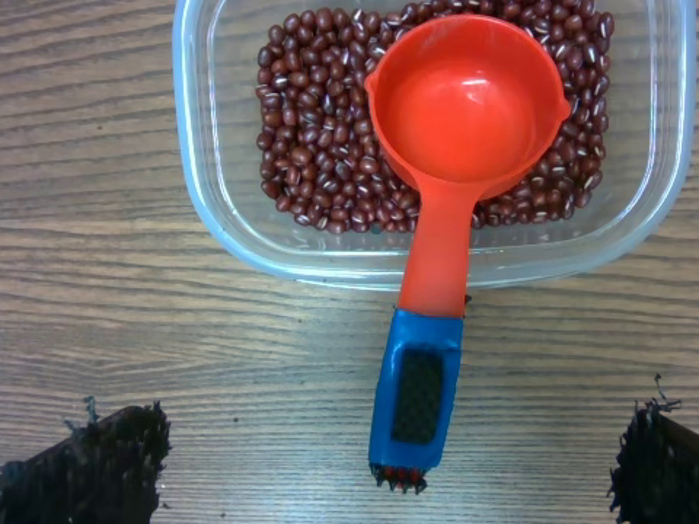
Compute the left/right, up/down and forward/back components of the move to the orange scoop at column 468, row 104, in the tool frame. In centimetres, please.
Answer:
2.5 cm to the right / 5.1 cm up / 11.2 cm forward
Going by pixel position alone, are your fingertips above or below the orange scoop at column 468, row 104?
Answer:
below
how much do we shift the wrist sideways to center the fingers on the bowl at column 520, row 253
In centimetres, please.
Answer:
3.9 cm to the right
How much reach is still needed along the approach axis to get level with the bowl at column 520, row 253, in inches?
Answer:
2.6 in
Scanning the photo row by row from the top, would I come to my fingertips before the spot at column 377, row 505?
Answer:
yep
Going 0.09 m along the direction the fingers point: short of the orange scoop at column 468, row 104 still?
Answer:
yep
